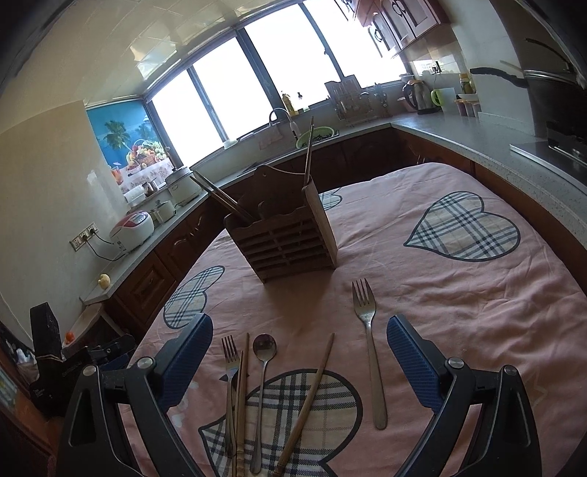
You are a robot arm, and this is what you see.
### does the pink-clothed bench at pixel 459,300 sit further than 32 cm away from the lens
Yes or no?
no

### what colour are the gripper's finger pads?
dark blue-grey

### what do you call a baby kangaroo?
a baby kangaroo is called a joey.

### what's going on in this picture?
it's a kitchen seen from a robot's gripper, with forks, a spoon, wooden chopsticks and a brown slatted holder on a pink cloth with plaid hearts.

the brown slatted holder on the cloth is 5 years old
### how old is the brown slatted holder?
it's 5 years old.

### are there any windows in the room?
yes, there are

